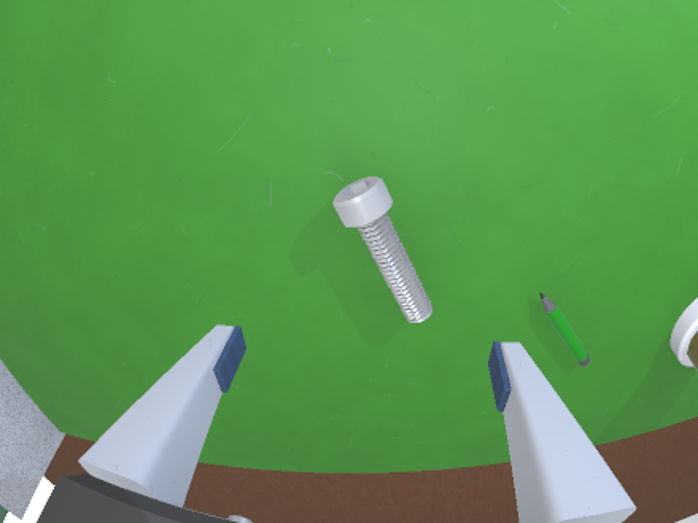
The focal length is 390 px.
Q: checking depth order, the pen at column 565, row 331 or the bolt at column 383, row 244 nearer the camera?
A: The bolt
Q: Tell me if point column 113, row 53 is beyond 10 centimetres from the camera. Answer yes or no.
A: Yes
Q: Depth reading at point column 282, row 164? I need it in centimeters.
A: About 23.1 centimetres
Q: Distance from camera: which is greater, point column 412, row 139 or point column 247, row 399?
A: Point column 247, row 399
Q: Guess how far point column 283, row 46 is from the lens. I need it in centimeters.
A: About 19.3 centimetres
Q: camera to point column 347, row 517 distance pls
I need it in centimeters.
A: About 222.9 centimetres
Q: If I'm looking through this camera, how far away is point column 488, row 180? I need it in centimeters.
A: About 22.1 centimetres
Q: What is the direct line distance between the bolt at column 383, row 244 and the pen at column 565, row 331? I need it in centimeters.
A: About 16.2 centimetres
